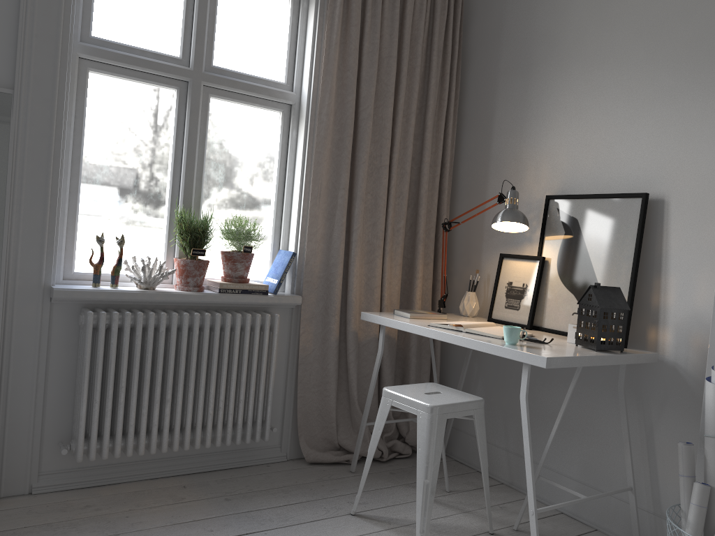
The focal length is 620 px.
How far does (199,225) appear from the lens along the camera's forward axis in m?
2.70

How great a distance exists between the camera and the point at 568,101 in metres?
2.82

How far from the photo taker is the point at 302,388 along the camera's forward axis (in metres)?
3.02

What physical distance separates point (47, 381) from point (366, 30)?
2125mm

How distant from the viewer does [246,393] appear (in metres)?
2.84

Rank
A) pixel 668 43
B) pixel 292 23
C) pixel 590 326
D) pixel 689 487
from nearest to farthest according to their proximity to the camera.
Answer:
pixel 689 487 < pixel 590 326 < pixel 668 43 < pixel 292 23

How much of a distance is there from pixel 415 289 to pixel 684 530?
5.31 feet

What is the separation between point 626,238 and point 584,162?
1.44 ft

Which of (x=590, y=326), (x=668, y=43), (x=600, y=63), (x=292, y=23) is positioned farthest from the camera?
(x=292, y=23)

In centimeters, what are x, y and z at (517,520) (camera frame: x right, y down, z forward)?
(64, 102, 248)

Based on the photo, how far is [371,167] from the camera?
122 inches

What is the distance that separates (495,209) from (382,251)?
0.61m

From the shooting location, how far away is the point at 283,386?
9.99 ft

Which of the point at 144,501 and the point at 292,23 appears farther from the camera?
the point at 292,23

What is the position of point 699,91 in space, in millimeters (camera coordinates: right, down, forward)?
(1285, -653, 2323)

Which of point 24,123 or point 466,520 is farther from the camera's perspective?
point 466,520

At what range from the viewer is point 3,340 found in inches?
92.3

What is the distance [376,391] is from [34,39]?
215cm

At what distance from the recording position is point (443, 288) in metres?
3.17

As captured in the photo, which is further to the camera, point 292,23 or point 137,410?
point 292,23

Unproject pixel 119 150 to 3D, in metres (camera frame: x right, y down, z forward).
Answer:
(-1.02, -0.50, 2.66)

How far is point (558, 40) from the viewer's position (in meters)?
2.89

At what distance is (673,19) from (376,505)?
230 centimetres
